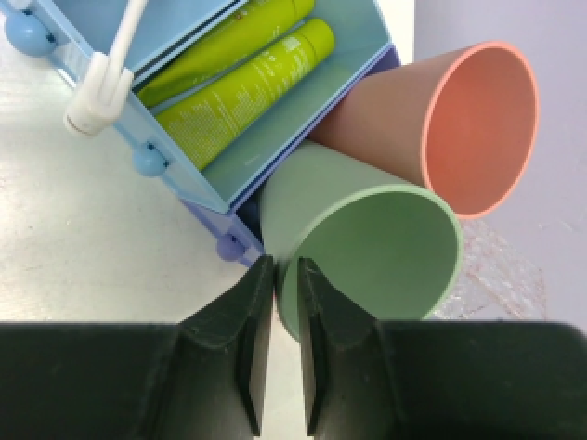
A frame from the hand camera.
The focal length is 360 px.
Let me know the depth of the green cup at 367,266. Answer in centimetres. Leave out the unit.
20.8

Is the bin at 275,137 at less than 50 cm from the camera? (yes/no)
Yes.

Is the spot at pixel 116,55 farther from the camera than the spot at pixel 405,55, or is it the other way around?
spot at pixel 405,55

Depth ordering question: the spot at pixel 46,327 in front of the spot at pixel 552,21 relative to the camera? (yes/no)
Yes.

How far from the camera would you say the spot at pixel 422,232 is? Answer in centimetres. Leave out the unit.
18.2

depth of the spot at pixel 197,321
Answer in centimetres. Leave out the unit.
8.0

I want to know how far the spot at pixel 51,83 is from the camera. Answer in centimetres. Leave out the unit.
19.5

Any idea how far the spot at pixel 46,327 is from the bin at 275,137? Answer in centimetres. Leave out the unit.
19.3

